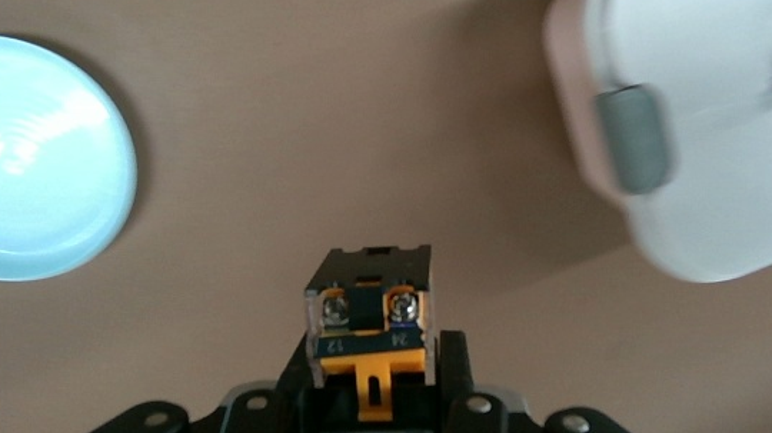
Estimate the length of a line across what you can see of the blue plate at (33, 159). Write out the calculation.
Physical span: about 17.6 cm
Edge pixels: (46, 49), (46, 277)
Span in the image = 277 - 49 = 228 px
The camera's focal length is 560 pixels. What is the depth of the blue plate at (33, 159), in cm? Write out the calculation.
Depth = focal length * physical span / span in the image = 560 * 17.6 / 228 = 43.2 cm
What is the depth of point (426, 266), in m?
0.138
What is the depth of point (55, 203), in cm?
43.1
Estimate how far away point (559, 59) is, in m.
0.424
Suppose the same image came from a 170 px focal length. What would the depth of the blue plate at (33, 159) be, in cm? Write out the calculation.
Depth = focal length * physical span / span in the image = 170 * 17.6 / 228 = 13.1 cm
